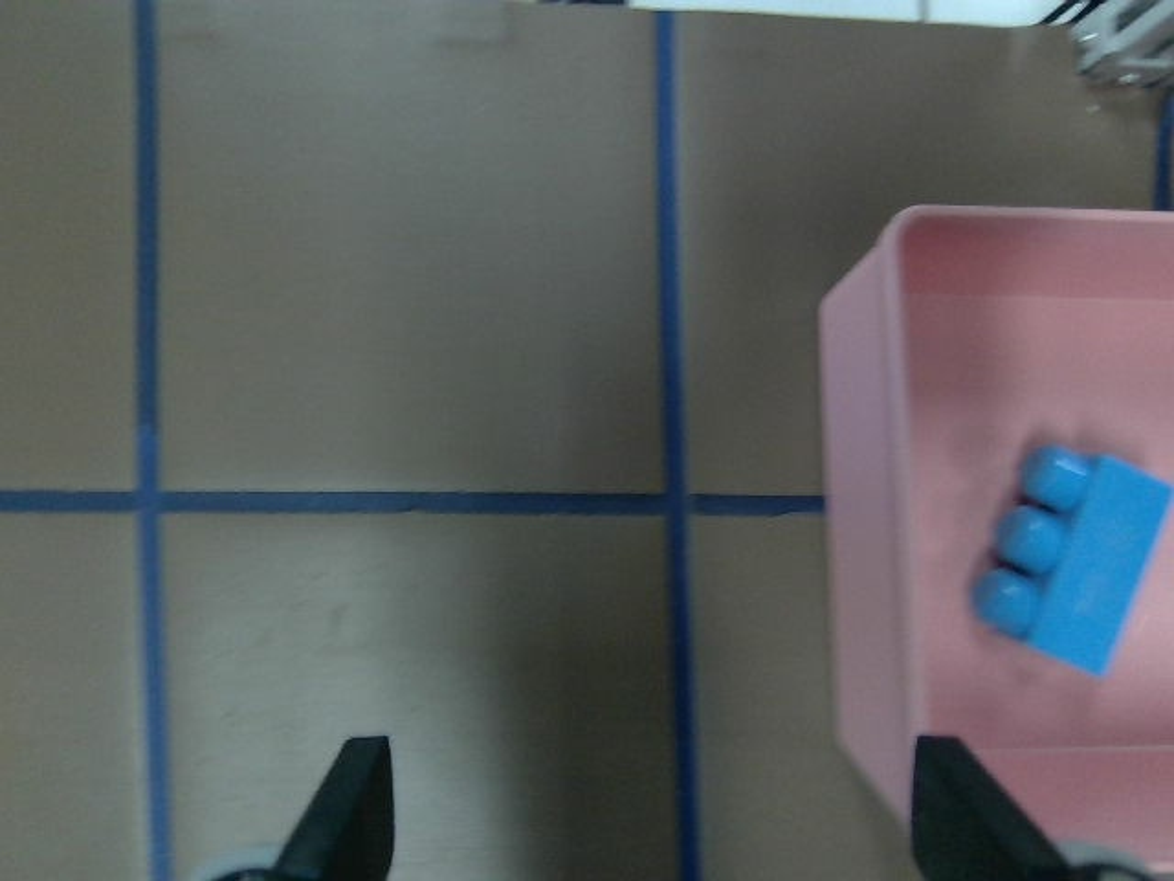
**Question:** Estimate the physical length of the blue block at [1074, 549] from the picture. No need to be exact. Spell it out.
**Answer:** Four inches.

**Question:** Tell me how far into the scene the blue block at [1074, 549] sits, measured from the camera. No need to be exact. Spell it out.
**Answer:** Fifteen inches.

